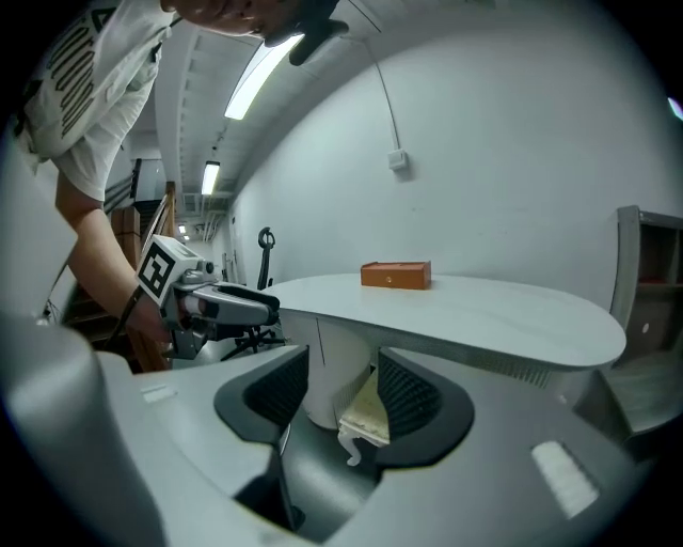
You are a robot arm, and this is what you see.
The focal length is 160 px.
Measured from the camera, the spot at [431, 172] is 62.8 centimetres away.
Relative to the camera, the spot at [252, 167] is deeper than the spot at [479, 298] by 170.1 centimetres.
The spot at [280, 170] is at a depth of 149.3 centimetres.
The range from the camera to the spot at [330, 270] is 118.4 centimetres.
The spot at [417, 272] lies at roughly 49.7 centimetres from the camera.
The depth of the spot at [453, 280] is 57.4 centimetres.
